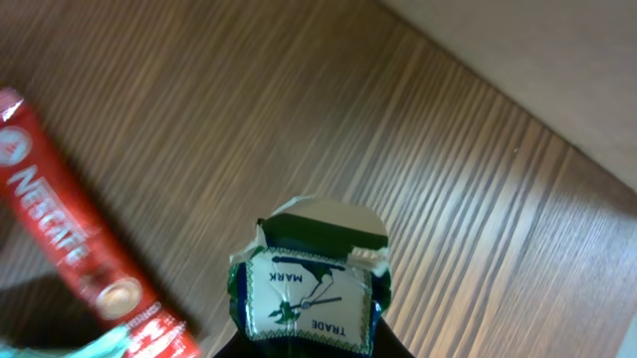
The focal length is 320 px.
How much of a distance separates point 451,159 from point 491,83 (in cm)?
5.7

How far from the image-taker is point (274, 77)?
17.8 cm

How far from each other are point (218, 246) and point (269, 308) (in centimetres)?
12.3

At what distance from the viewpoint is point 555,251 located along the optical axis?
0.240 metres

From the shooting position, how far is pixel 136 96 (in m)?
0.161

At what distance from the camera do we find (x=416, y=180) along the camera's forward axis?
0.206 m

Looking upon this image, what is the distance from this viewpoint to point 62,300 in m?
0.158

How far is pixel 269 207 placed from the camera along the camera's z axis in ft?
0.598

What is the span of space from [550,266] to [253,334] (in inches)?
10.29

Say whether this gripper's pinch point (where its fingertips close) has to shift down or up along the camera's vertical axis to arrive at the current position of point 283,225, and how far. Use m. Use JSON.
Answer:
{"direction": "up", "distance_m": 0.025}

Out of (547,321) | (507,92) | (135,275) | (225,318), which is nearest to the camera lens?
(135,275)

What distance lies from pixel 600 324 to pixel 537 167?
142 millimetres

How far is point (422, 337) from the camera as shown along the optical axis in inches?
8.46

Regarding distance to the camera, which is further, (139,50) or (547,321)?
(547,321)

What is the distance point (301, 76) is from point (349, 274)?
143mm

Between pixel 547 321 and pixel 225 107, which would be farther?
pixel 547 321

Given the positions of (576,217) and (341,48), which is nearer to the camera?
(341,48)

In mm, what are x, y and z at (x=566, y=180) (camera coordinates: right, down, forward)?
(187, 2, 238)

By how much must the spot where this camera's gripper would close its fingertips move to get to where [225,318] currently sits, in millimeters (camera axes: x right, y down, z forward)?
(-50, 44, 86)

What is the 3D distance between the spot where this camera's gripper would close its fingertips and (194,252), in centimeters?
10.2

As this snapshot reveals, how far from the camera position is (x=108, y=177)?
6.30 inches

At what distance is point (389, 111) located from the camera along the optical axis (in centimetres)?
19.8

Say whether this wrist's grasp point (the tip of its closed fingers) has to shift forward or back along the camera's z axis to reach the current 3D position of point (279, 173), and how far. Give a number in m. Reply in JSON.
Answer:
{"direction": "forward", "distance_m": 0.088}

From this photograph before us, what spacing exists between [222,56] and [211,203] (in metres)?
0.079

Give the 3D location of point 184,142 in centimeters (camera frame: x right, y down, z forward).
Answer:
(-6.8, -1.8, 16.8)

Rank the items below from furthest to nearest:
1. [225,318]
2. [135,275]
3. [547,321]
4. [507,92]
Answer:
[547,321] → [507,92] → [225,318] → [135,275]

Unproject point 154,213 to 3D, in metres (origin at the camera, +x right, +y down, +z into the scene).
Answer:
(-0.083, 0.018, 0.167)
